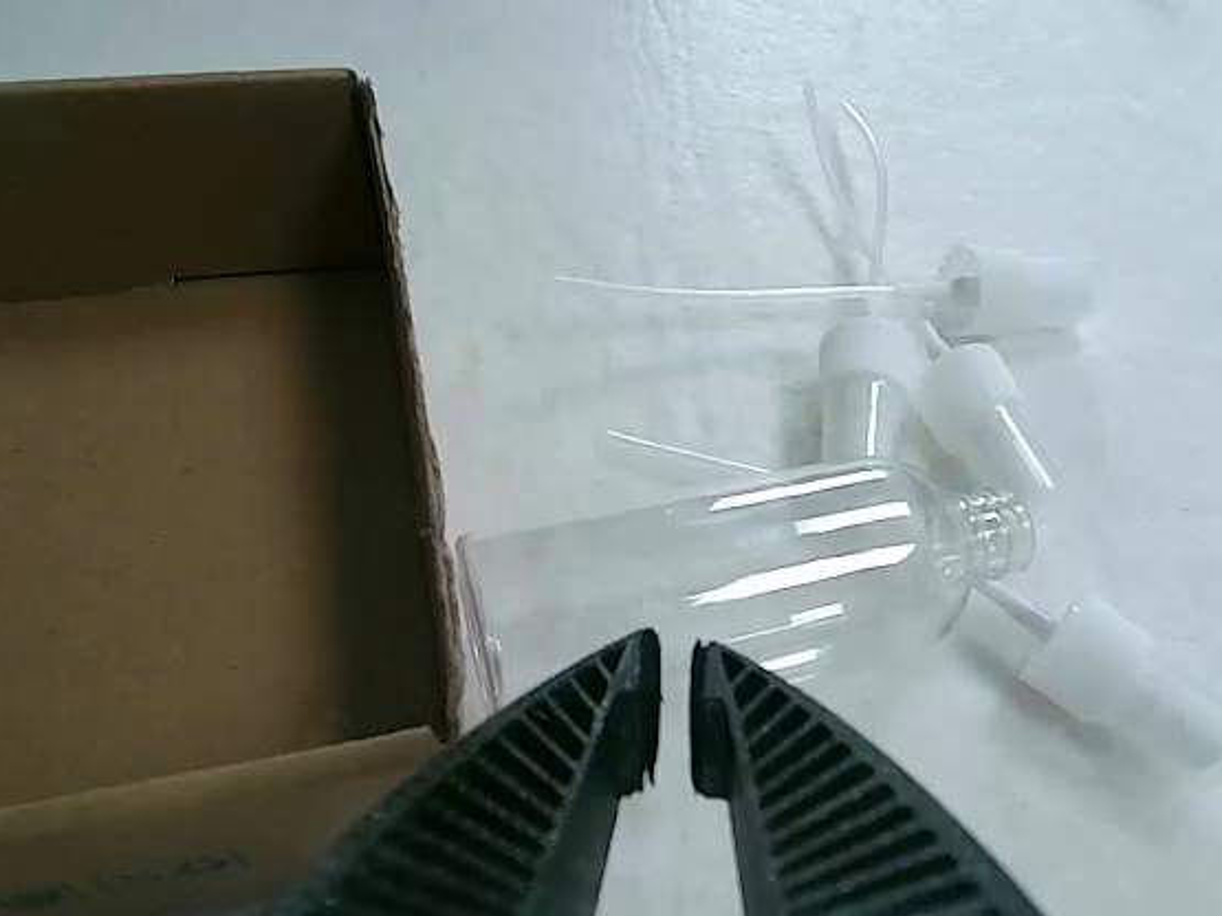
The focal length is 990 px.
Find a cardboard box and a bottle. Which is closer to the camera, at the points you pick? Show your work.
Cardboard box: at (227, 659), depth ≈ 19.3 cm
Bottle: at (815, 571), depth ≈ 22.2 cm
Depths: 19.3 < 22.2
Answer: cardboard box
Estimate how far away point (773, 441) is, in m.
0.242
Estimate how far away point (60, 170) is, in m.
0.201
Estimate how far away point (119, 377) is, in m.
0.222
